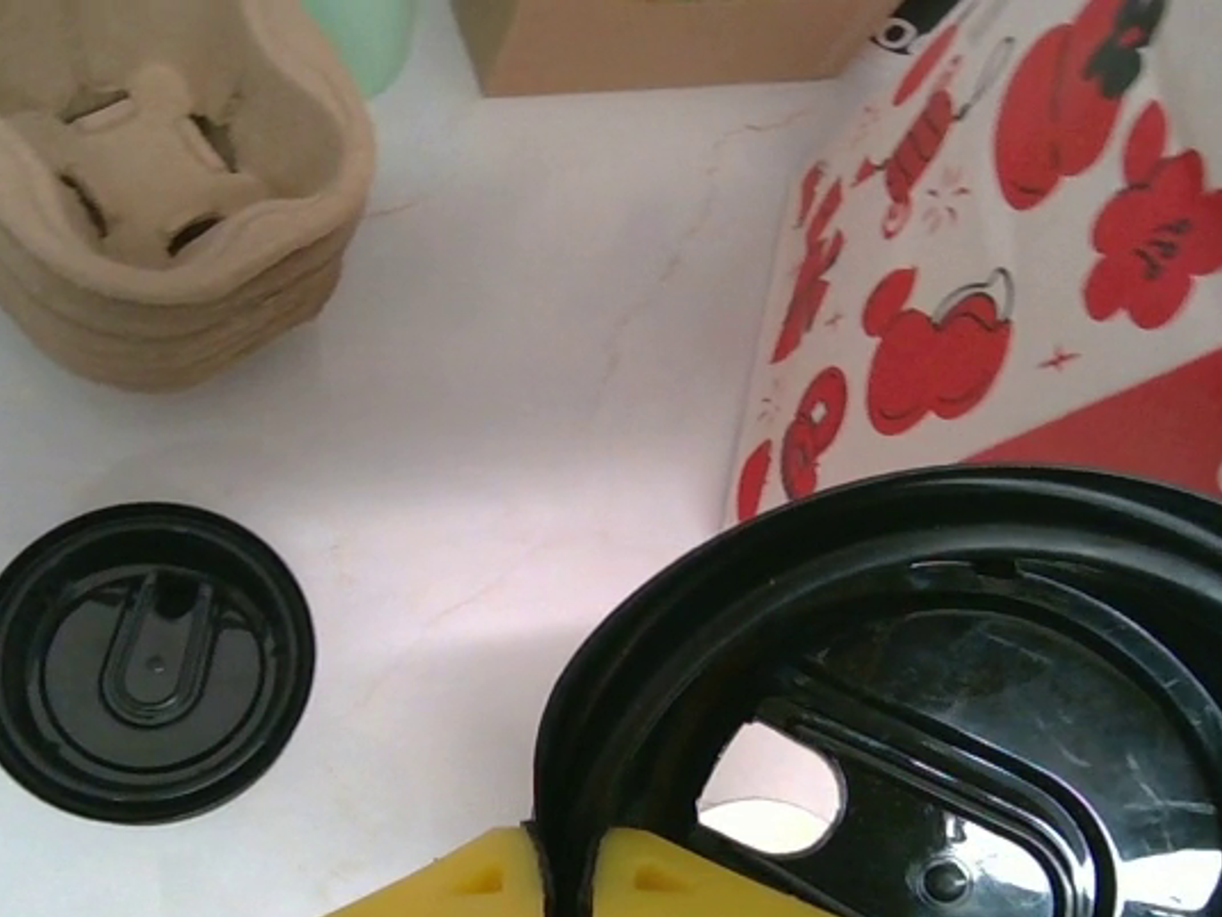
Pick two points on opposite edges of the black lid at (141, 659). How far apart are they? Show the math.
Physical size ≈ 8.8 cm
Endpoints: (141, 505), (141, 822)
Apparent size = 822 - 505 = 317 px
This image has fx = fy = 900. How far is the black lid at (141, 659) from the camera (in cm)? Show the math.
Depth = focal length × physical size / apparent size = 900 × 8.8 / 317 = 25.0 cm
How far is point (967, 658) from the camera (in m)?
0.113
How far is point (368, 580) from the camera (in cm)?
33.0
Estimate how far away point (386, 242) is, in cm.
36.4
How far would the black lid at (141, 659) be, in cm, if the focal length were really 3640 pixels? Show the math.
Depth = focal length × physical size / apparent size = 3640 × 8.8 / 317 = 101.0 cm
